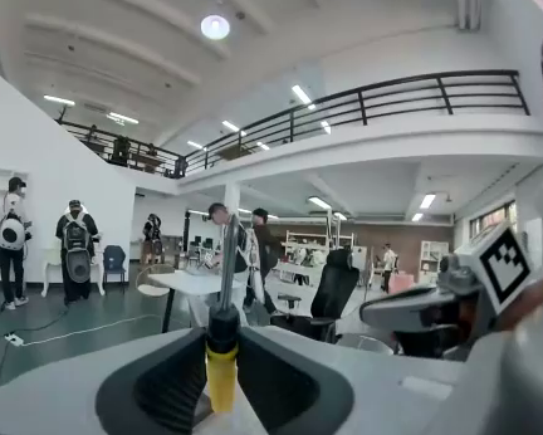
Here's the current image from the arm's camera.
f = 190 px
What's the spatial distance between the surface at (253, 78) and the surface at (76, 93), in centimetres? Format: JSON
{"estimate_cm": 618.0}
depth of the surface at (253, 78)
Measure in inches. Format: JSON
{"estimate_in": 171.3}
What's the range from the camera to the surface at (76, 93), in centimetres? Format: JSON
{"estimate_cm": 376.5}
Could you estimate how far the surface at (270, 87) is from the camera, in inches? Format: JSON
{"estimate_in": 210.0}
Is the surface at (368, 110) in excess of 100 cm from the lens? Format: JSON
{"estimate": true}
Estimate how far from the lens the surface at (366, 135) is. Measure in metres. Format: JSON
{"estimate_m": 2.583}
